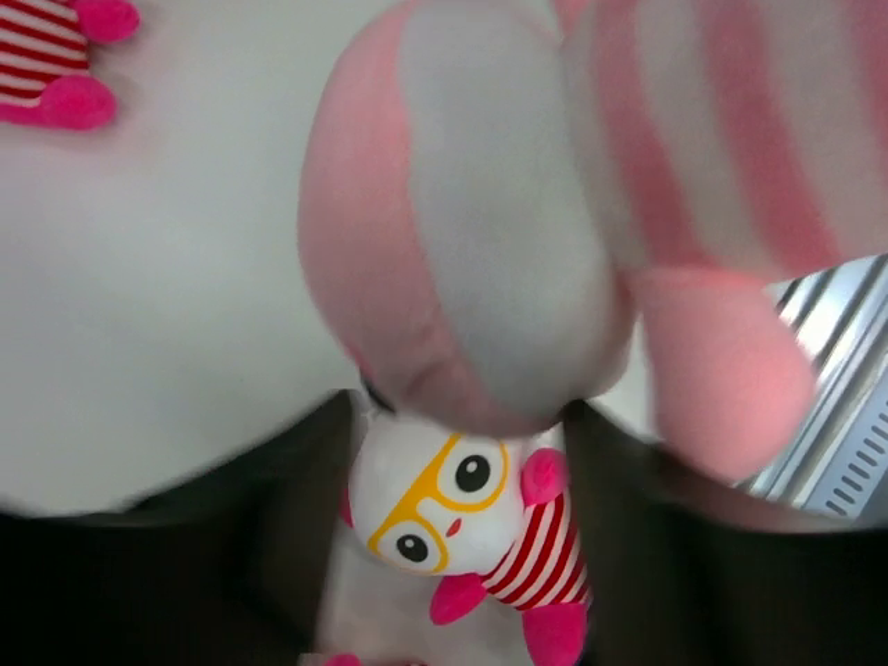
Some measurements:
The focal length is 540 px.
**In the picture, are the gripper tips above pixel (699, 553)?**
yes

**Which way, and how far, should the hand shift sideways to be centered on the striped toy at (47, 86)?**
left 0.263 meters

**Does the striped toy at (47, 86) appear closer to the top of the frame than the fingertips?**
yes

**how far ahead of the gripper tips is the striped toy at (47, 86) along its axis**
0.260 meters

